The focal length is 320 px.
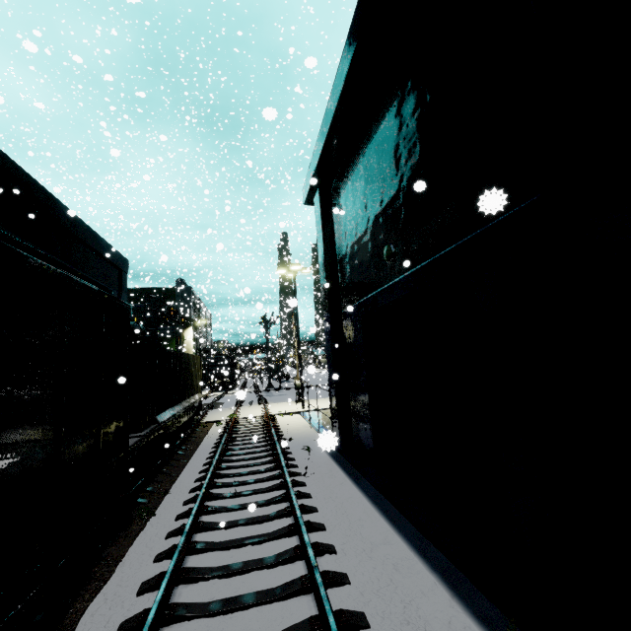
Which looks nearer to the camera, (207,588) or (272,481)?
(207,588)

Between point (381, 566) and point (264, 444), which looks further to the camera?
point (264, 444)

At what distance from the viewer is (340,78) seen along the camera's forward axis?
8.02 m

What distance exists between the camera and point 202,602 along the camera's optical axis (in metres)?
4.28

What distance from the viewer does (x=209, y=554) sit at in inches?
216

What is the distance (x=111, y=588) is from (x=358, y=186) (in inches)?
409

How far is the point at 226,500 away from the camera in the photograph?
7707 mm

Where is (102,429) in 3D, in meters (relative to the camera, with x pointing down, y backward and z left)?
(2.22, -6.16, 4.17)

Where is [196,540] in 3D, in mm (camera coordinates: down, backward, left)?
(4067, -5695, 2145)

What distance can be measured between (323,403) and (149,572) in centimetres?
1856

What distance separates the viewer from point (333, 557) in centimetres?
512

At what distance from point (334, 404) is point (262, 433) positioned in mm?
5025

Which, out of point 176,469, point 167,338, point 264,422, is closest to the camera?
point 176,469

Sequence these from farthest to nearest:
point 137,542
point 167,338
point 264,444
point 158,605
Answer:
point 167,338 > point 264,444 > point 137,542 > point 158,605

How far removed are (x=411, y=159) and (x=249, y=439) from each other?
12.3 metres

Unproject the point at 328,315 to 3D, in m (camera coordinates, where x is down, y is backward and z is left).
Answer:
(0.02, -11.75, -0.50)

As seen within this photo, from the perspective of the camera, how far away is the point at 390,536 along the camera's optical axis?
5801 millimetres

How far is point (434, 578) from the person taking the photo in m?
4.65

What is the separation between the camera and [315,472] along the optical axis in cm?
936

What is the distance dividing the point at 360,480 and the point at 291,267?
15.7 meters

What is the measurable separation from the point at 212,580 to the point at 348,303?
318 inches

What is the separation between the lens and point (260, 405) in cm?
2495

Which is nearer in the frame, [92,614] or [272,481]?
[92,614]
